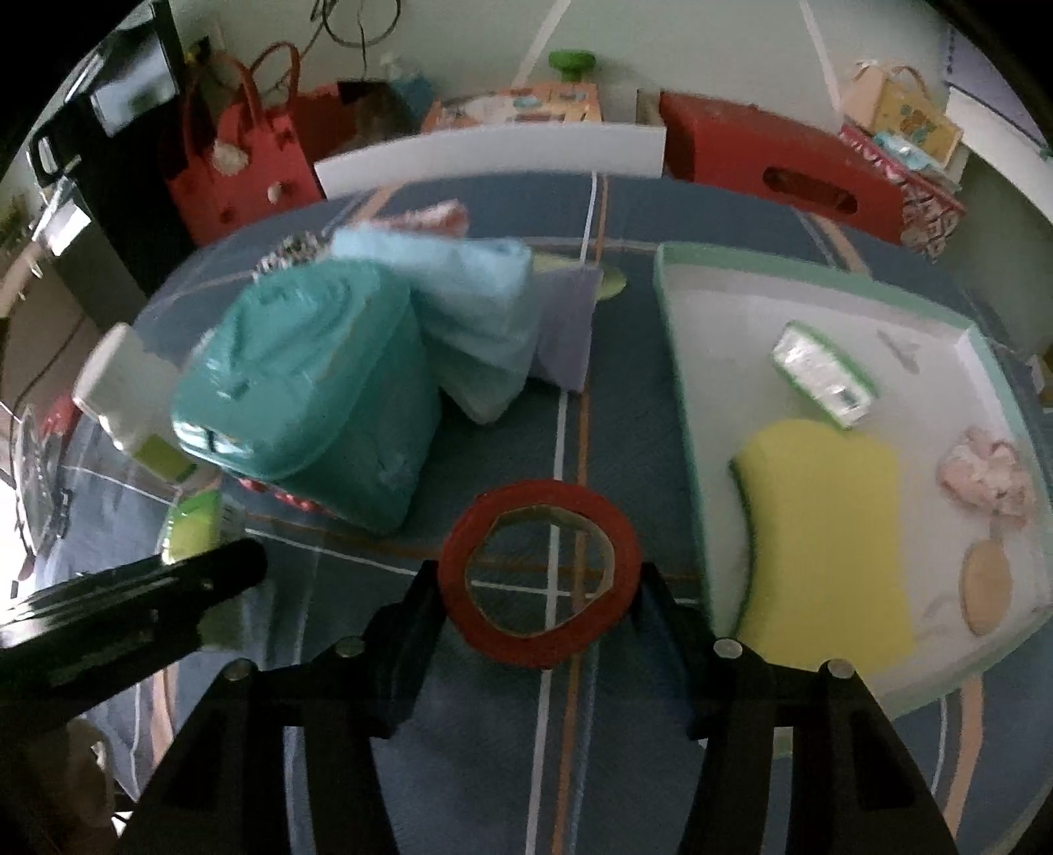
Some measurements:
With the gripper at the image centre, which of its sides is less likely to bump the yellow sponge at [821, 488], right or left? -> left
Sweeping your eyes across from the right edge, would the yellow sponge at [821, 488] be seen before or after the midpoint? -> before
